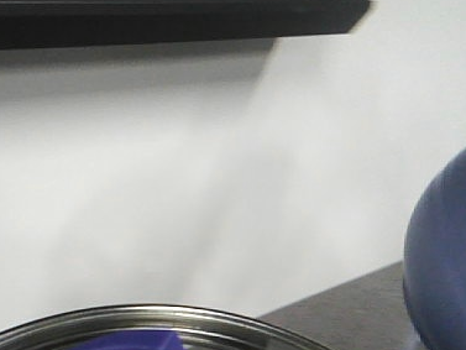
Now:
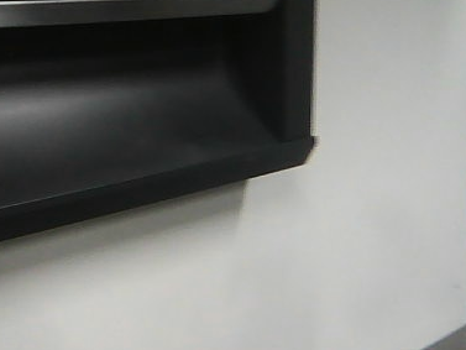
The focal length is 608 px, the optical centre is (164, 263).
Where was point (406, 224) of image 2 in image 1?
[419, 132]
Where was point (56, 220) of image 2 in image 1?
[65, 36]
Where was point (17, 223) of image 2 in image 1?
[20, 28]
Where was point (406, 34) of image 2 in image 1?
out of view
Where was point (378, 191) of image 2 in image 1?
[403, 88]
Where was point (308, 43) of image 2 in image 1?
out of view
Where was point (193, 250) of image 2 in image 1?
[202, 116]
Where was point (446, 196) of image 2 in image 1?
[464, 109]
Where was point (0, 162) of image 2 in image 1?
out of view
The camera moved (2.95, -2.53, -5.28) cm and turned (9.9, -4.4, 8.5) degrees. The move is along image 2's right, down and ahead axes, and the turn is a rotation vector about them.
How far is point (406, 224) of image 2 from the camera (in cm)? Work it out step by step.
Same point in image 1: (419, 132)
Lens distortion: small
With the camera's turn undone = (419, 132) rotated by (-9.9, 4.4, -8.5) degrees = (453, 196)
Parallax in x = 453 - 406 = 47 px
Pixels from centre = 453 - 164 = 289 px
Depth = (focal length * move right - pixels from centre * move ahead) / parallax = (608 * 2.95 - 289 * (-5.28)) / 47 = (1793.6 - (-1525.92)) / 47 = 3319.52 / 47 = 70.6 cm
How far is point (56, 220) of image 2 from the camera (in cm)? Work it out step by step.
Same point in image 1: (65, 36)
Lens distortion: small
With the camera's turn undone = (65, 36) rotated by (-9.9, 4.4, -8.5) degrees = (93, 163)
Parallax in y = 163 - 220 = -57 px
Pixels from centre = 163 - 263 = -100 px
Depth = (focal length * move down - pixels from centre * move ahead) / parallax = (608 * (-2.53) - (-100) * (-5.28)) / (-57) = (-1538.24 - 528) / (-57) = -2066.24 / (-57) = 36.2 cm
